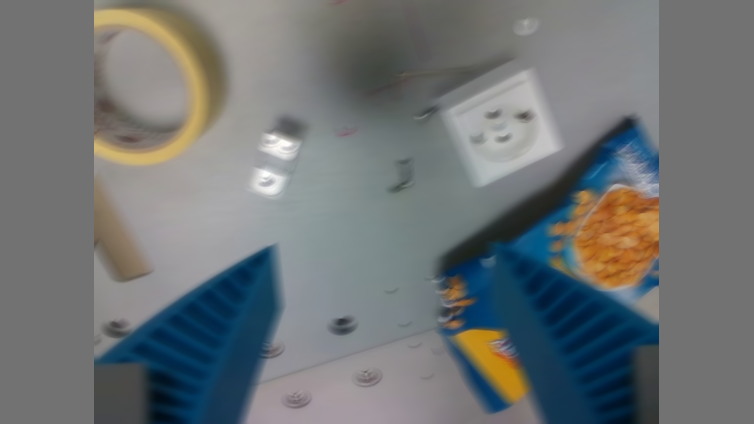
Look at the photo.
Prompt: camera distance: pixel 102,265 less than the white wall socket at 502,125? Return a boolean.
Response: false

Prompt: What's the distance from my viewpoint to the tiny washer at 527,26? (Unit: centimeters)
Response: 38.3 centimetres

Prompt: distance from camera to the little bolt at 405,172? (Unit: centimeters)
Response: 42.7 centimetres

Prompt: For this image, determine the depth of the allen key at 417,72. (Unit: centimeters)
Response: 39.4 centimetres

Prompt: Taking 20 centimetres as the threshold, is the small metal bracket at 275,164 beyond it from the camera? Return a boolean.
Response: true

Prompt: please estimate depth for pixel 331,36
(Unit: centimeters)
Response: 38.5 centimetres

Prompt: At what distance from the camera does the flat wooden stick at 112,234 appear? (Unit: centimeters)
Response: 44.8 centimetres

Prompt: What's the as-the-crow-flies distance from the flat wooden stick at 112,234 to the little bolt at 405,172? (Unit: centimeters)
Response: 24.7 centimetres

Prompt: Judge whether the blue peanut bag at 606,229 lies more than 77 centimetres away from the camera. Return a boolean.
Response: false

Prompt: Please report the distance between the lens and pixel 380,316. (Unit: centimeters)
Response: 48.8 centimetres

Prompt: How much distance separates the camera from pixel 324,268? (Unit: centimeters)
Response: 46.6 centimetres

